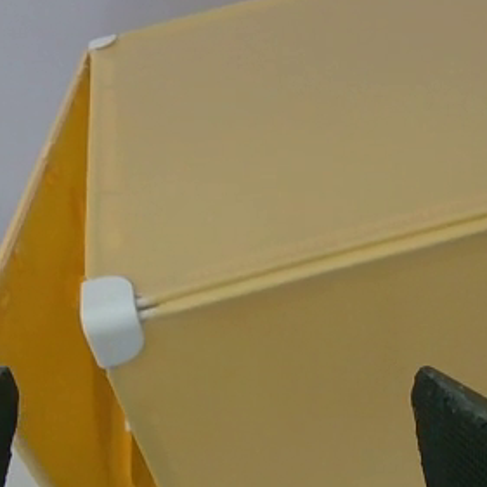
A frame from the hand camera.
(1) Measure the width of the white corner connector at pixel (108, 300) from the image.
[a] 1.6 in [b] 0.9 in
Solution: b
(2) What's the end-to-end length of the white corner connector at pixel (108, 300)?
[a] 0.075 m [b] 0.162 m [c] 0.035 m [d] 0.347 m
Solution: c
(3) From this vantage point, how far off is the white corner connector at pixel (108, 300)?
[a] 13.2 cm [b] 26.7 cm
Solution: b
